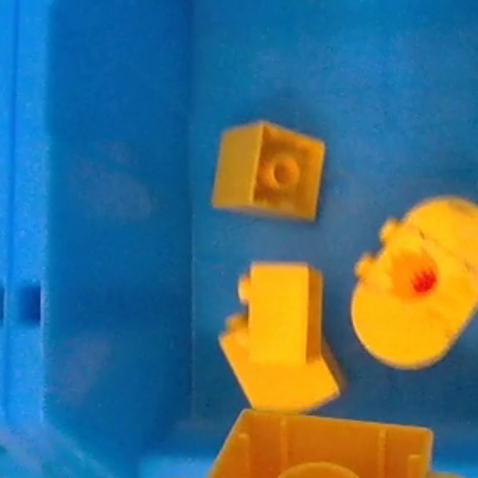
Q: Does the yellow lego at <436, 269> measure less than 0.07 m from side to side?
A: Yep.
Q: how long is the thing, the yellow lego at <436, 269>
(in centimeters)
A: 6.3
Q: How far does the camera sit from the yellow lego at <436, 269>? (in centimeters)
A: 23.2
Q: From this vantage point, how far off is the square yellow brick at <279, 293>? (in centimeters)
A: 21.4
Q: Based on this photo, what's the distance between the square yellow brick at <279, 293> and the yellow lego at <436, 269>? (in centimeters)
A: 5.8
